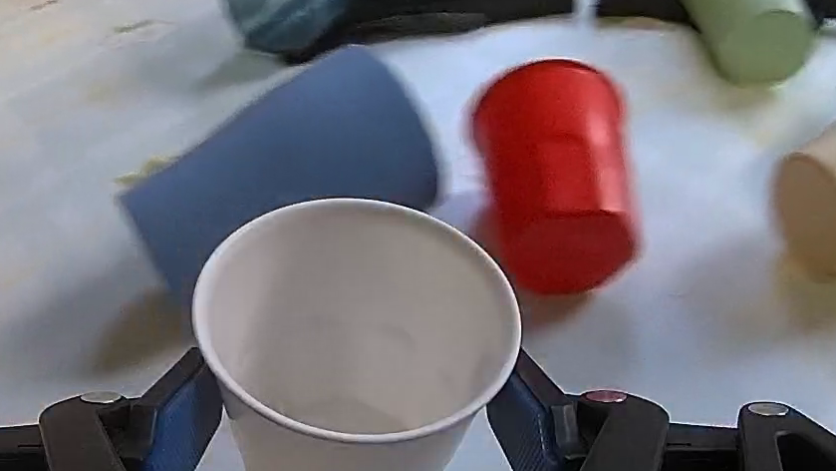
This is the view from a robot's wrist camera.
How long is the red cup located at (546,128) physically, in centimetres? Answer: 8.3 cm
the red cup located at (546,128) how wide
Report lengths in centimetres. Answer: 4.8 cm
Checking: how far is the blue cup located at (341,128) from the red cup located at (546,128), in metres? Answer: 0.070 m
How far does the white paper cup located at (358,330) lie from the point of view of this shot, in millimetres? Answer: 151 mm
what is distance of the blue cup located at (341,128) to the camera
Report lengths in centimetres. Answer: 24.8 cm
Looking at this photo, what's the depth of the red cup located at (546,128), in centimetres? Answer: 24.9 cm
